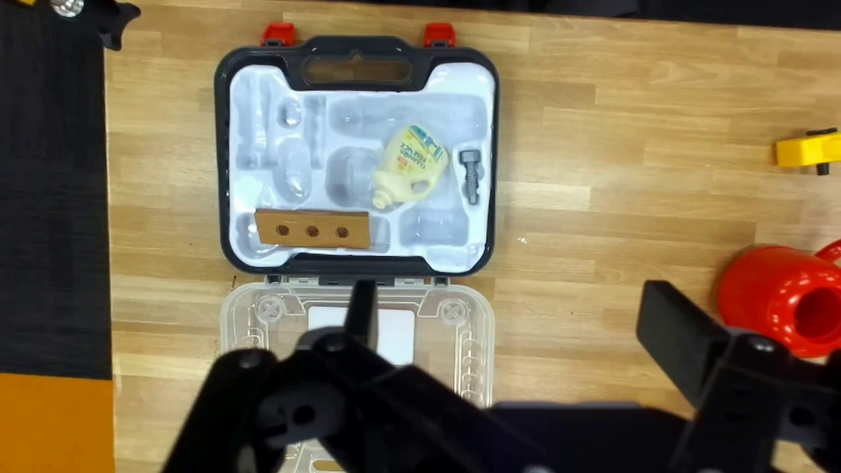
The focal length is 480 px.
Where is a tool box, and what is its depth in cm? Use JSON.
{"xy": [222, 171], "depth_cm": 48.5}
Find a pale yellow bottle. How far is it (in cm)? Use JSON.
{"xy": [411, 164], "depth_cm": 45.8}
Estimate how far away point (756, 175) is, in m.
0.532
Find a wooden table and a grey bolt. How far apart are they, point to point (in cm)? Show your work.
Wooden table: at (577, 196), depth ≈ 53.9 cm
Grey bolt: at (470, 175), depth ≈ 48.7 cm
Gap in the image plane ≈ 12.6 cm
Depth gap = 53.9 - 48.7 = 5.2 cm
Straight-line distance = sqrt(gap in the image plane^2 + depth gap^2) = sqrt(12.6^2 + 5.2^2) = 13.6 cm
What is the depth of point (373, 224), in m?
0.496
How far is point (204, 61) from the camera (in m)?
0.505
